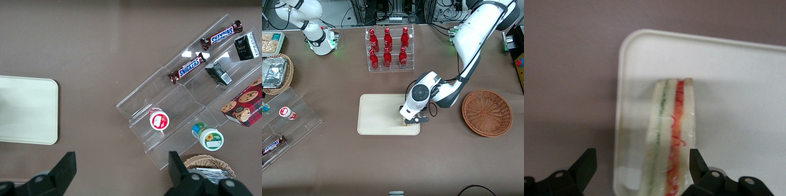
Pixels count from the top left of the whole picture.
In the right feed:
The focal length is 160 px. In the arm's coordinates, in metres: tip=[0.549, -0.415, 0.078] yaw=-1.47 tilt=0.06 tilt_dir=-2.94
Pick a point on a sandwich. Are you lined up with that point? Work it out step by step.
Sandwich: pixel (671, 143)
Where the gripper would land: (644, 149)
Error right in the picture: about 0.029 m
Error up in the picture: about 0.006 m
Picture right, in the arm's axes = (cos(yaw), sin(yaw)) = (cos(-1.47), sin(-1.47)) = (0.101, -0.995)
Picture up, in the arm's axes = (-sin(yaw), cos(yaw)) = (0.995, 0.101)
Move = error right * picture right + error up * picture up = 0.029 * (0.101, -0.995) + 0.006 * (0.995, 0.101) = (0.009, -0.028) m
Target = tip + move = (0.549, -0.415) + (0.009, -0.028) = (0.558, -0.443) m
Length of the move = sqrt(0.009^2 + (-0.028)^2) = 0.029 m
Lined up (within 0.02 m)? 0.029 >= 0.02, so no
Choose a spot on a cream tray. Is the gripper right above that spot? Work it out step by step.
Cream tray: pixel (737, 81)
Where the gripper would land: (644, 149)
Error right in the picture: about 0.127 m
Error up in the picture: about 0.062 m
Picture right, in the arm's axes = (cos(yaw), sin(yaw)) = (cos(-1.47), sin(-1.47)) = (0.101, -0.995)
Picture up, in the arm's axes = (-sin(yaw), cos(yaw)) = (0.995, 0.101)
Move = error right * picture right + error up * picture up = 0.127 * (0.101, -0.995) + 0.062 * (0.995, 0.101) = (0.075, -0.120) m
Target = tip + move = (0.549, -0.415) + (0.075, -0.120) = (0.624, -0.535) m
Length of the move = sqrt(0.075^2 + (-0.120)^2) = 0.142 m
Lined up (within 0.02 m)? 0.142 >= 0.02, so no
